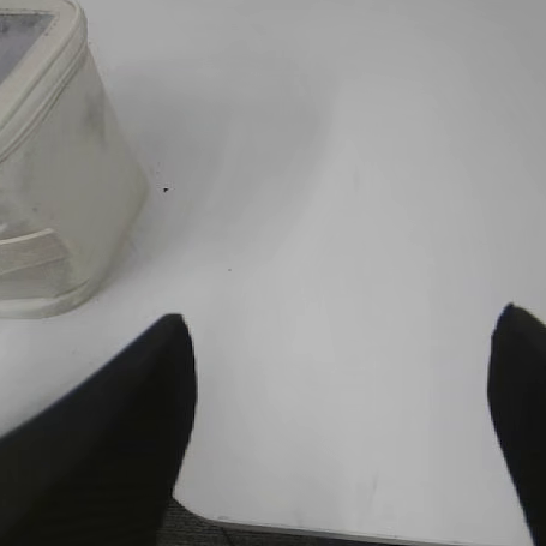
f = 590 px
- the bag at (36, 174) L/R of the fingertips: left
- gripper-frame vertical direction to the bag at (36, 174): down
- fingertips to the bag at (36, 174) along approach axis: 187 millimetres
